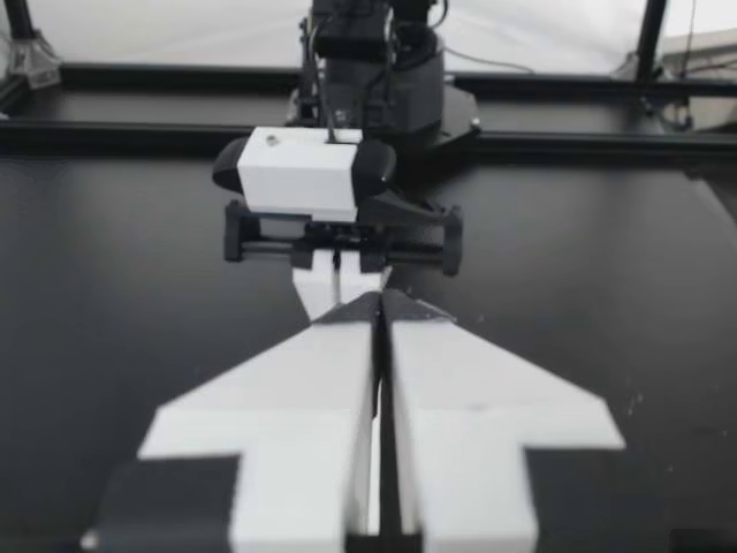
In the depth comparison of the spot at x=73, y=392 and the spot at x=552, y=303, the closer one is the spot at x=73, y=392.
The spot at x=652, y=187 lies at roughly 70.2 cm from the camera.
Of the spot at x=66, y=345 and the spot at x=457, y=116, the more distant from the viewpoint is the spot at x=457, y=116.
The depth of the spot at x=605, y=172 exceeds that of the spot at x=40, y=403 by 26.4 cm.
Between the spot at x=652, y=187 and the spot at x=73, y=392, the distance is 53.4 cm.
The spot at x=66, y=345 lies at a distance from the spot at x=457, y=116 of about 44.6 cm.
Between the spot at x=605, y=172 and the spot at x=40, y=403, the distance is 53.6 cm.
